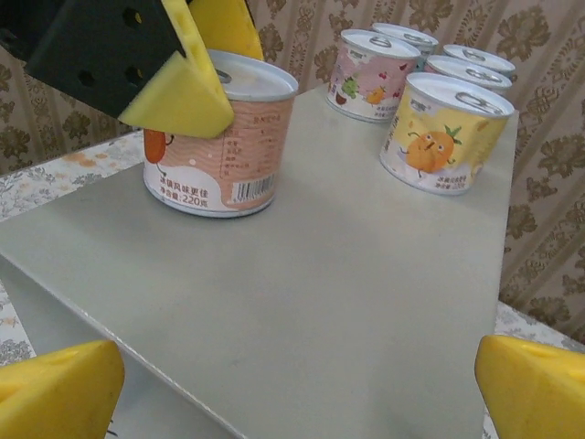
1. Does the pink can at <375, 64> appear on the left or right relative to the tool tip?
right
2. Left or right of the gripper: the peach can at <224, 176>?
left
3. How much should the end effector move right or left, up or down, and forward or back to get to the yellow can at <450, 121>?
98 millimeters to the right, then 33 millimeters up, then 160 millimeters forward
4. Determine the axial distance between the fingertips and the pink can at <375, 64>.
263 millimeters
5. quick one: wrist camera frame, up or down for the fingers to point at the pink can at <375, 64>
up
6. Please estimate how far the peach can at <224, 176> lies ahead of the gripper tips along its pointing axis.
90 millimeters
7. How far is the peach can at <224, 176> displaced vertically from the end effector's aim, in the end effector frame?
20 millimeters up
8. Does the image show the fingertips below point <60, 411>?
no
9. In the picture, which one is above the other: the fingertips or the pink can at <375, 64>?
the pink can at <375, 64>
